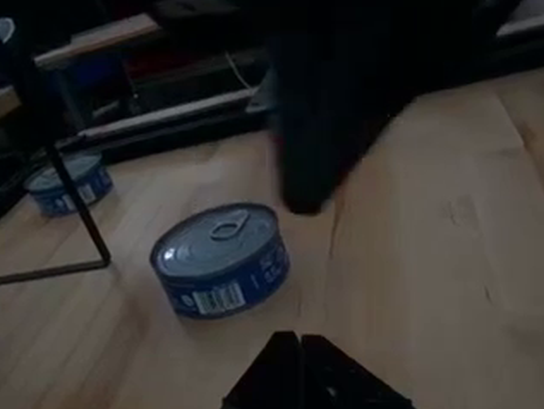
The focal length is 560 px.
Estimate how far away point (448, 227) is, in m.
0.347
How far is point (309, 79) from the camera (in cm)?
16.1
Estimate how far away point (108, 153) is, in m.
0.660
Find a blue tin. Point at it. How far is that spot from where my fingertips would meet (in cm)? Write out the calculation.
Where the fingertips would meet: pixel (307, 363), depth ≈ 11.0 cm
Blue tin: pixel (220, 260), depth ≈ 32.9 cm
Ahead = object depth - fingertip depth = 32.9 - 11.0 = 21.9 cm
Right of the fingertips ≈ -3.1 cm
Down from the fingertips ≈ -2.2 cm
Distance = √(ahead² + right² + down²) = √(21.9² + (-3.1)² + (-2.2)²) = 22.2 cm
